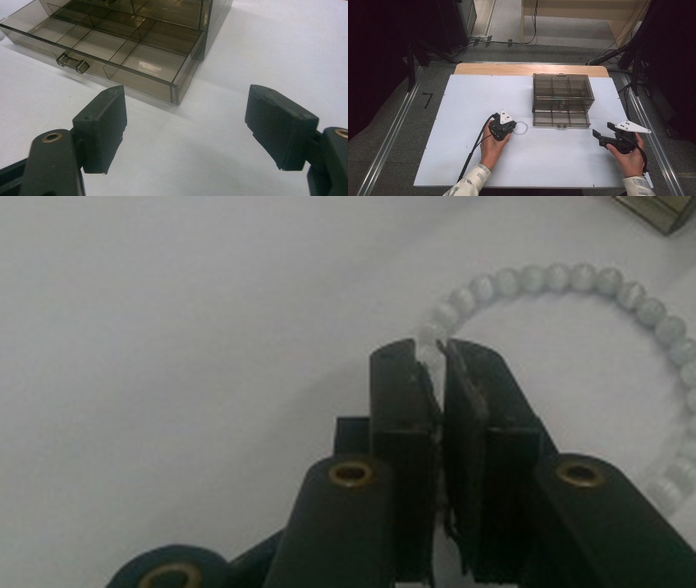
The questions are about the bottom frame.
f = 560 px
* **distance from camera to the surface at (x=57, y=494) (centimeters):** 11.0
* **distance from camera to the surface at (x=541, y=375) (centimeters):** 11.4
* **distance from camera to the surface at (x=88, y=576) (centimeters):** 10.2
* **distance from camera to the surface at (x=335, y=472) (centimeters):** 7.1
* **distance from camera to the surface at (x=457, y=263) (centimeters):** 13.0
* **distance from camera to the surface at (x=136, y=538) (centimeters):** 10.4
